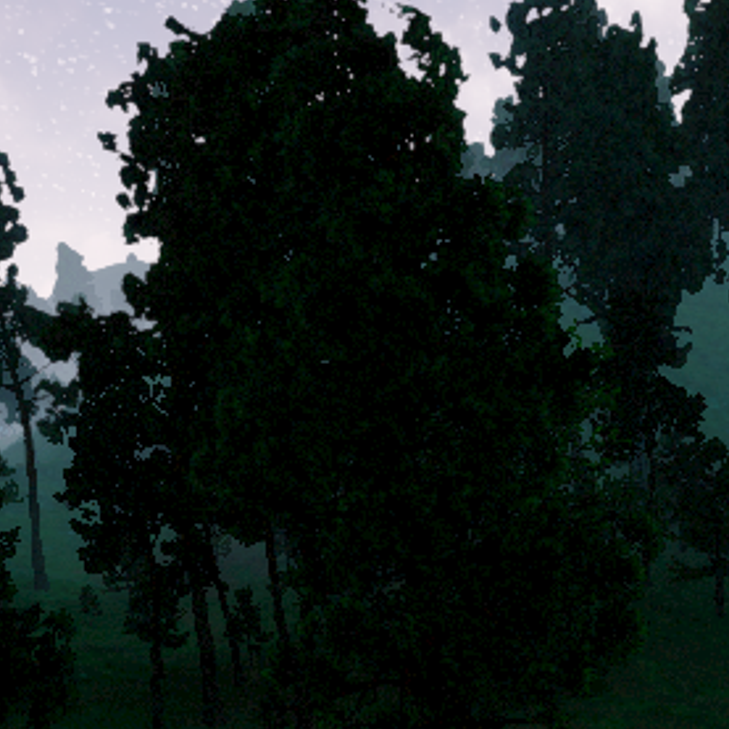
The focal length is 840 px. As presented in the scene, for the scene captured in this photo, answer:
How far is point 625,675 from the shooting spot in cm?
5652

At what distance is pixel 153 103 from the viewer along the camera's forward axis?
58084mm

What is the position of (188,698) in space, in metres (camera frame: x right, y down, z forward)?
(-12.48, 23.68, 56.13)

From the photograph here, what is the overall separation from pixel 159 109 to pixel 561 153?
4227 cm

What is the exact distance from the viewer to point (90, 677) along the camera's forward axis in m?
57.6

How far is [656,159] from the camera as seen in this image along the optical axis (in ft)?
264

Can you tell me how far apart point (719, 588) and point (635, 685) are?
13523 millimetres

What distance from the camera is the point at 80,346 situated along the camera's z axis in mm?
50421

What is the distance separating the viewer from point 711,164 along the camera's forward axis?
276 ft

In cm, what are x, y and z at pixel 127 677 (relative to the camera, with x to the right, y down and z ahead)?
(-1739, 2305, 5836)

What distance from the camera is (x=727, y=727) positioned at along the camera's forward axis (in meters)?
47.3

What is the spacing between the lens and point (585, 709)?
2022 inches

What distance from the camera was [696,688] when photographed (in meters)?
54.1

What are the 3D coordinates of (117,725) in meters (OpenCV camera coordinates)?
(-15.78, 23.02, 50.26)
